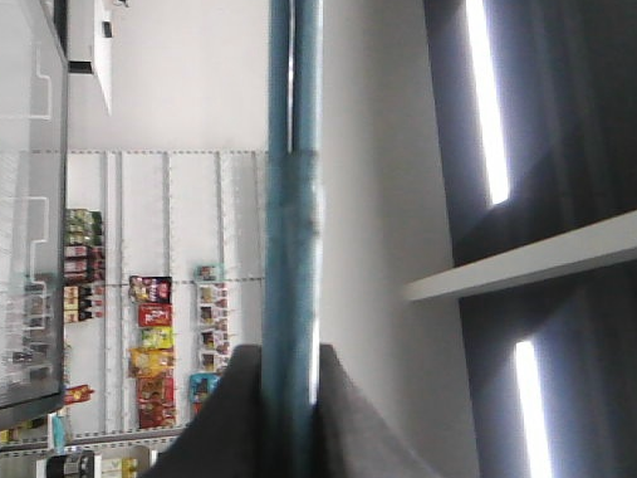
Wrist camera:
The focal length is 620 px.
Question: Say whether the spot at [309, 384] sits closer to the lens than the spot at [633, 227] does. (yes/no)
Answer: yes

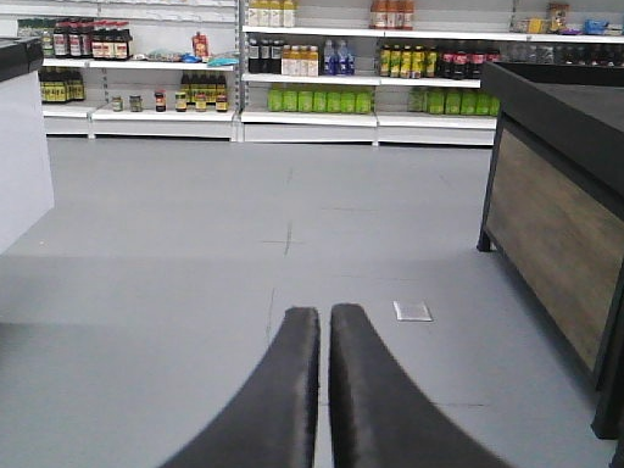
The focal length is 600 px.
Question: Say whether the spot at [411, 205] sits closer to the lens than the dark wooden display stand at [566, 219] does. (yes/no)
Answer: no

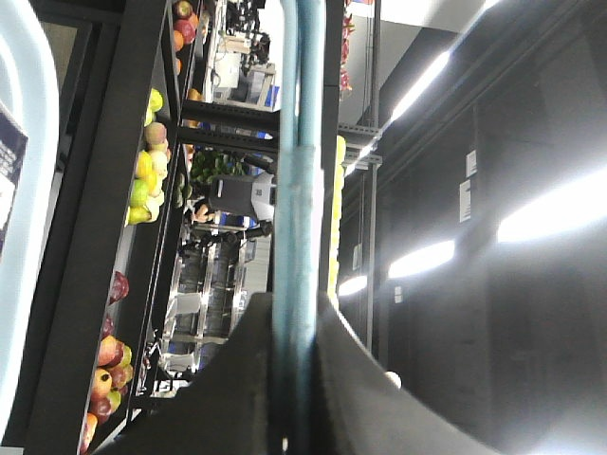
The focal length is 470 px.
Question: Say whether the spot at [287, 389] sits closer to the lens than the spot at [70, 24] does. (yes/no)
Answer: yes

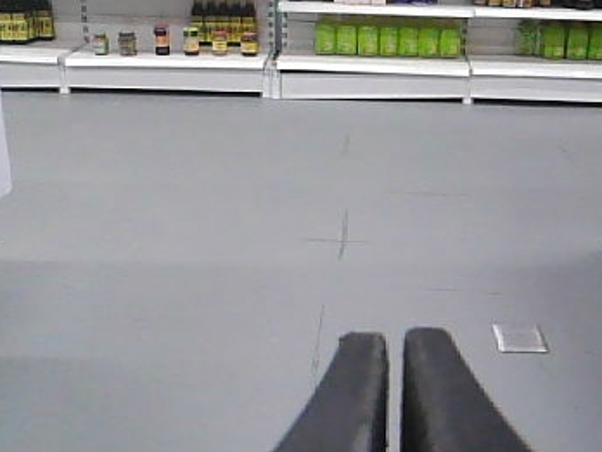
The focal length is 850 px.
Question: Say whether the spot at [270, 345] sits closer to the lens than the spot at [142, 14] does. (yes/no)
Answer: yes

